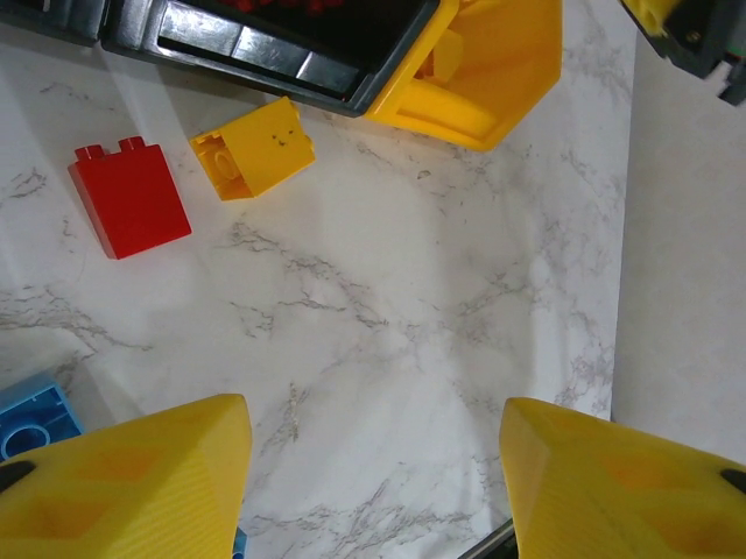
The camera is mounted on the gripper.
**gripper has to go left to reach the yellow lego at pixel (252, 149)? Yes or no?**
Yes

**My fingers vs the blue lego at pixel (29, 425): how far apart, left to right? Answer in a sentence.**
That's 11.8cm left.

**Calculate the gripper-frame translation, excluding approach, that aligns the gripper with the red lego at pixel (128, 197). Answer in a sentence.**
Adjust 9.7cm left and 1.3cm up.

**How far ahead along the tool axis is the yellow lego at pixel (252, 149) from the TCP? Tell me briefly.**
12.5cm from the fingertips.

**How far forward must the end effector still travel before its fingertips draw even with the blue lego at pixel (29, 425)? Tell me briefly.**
Roughly 3.8cm.

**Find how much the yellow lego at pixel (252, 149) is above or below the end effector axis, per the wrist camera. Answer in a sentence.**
Go 2.5cm up.

